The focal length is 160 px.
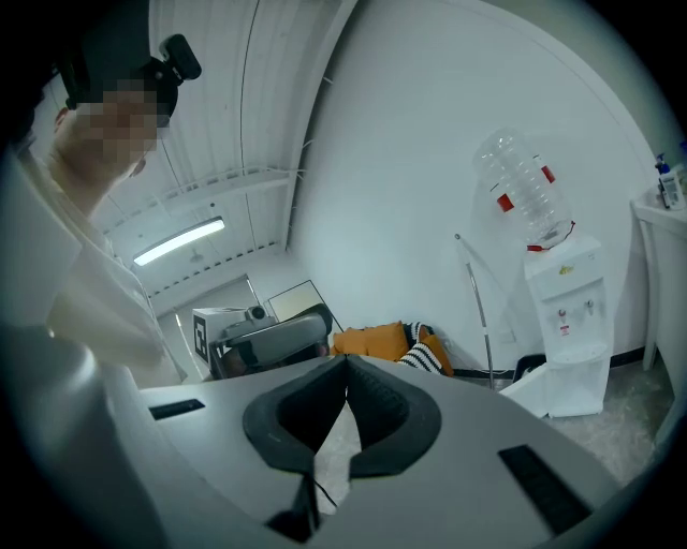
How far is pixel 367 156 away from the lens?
1049 millimetres

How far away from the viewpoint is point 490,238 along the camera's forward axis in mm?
665

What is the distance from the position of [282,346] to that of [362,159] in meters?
1.38

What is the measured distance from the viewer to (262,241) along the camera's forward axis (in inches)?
122.39

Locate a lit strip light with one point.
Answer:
(177, 242)

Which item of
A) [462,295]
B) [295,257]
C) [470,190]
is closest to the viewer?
[470,190]

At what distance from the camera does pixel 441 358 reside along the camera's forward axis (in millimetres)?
1005

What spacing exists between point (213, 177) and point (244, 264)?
2086mm

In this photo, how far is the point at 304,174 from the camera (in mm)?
1828

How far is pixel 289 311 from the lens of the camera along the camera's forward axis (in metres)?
2.87

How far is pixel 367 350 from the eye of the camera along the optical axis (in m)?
1.50

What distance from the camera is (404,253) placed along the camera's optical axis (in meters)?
1.17

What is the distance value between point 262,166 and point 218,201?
2.174 ft

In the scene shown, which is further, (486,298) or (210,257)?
(210,257)

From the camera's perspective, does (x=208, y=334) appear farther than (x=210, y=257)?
No

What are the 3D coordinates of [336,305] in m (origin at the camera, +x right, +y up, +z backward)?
(-0.174, -0.481, -2.633)

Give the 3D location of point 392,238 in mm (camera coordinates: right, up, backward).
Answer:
(348, 288, -1205)

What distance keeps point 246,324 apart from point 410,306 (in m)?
1.33
